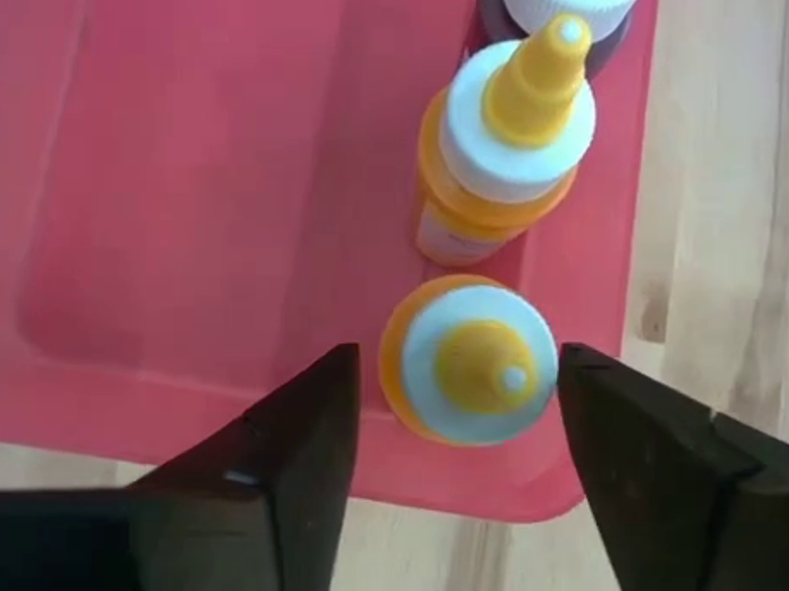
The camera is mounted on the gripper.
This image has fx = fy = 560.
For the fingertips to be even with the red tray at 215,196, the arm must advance 92 mm.
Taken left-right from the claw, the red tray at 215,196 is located 79 mm to the left.
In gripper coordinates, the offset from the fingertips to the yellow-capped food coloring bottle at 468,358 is 1 mm to the left, 7 mm up and 6 mm back.
